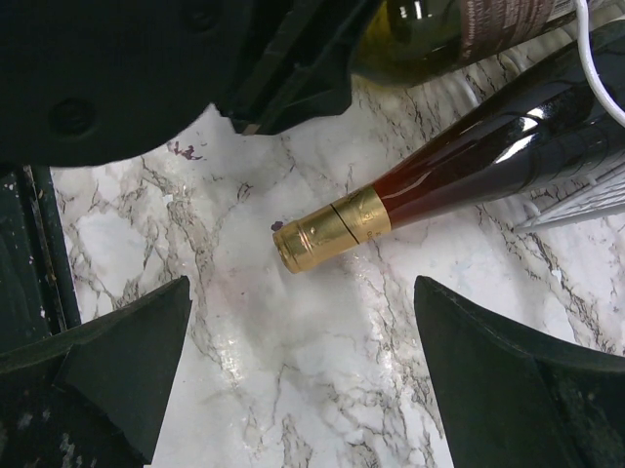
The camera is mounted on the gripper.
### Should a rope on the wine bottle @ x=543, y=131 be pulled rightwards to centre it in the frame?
no

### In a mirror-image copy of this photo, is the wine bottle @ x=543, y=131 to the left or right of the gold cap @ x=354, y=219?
left

